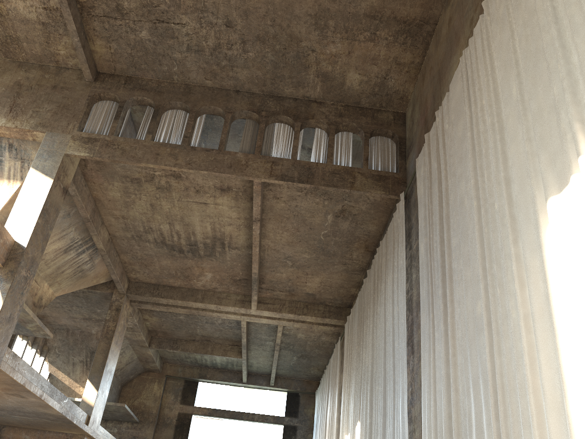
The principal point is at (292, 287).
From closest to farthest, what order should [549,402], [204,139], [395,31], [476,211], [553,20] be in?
1. [549,402]
2. [553,20]
3. [476,211]
4. [395,31]
5. [204,139]

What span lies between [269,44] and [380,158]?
12.4 ft

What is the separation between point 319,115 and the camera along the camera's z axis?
41.8 ft

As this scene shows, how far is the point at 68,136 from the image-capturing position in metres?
11.8

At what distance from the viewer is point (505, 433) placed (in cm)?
520

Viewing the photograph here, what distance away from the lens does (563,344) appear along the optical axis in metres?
4.40

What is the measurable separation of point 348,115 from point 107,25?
6086 mm

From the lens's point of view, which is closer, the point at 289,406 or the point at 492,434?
the point at 492,434

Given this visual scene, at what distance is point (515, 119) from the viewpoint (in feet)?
19.6

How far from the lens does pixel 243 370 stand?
2432 centimetres

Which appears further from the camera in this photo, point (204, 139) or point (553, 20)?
point (204, 139)

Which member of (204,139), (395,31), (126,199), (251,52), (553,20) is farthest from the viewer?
(204,139)

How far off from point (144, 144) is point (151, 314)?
10279 mm

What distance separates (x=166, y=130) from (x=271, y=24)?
3.57 m

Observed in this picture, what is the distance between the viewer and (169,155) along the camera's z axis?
11.8 meters

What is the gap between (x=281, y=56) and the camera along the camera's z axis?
11936 millimetres

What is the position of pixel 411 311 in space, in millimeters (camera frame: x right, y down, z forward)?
(2399, 491, 10114)

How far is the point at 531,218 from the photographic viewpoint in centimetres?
528

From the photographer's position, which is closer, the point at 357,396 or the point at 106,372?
the point at 357,396

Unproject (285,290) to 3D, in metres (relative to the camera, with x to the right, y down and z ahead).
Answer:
(-0.23, 0.09, 17.70)

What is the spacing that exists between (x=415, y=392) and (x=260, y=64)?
8.49 m

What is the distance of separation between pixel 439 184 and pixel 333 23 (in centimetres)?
497

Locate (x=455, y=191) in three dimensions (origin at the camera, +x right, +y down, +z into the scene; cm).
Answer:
(253, -150, 782)
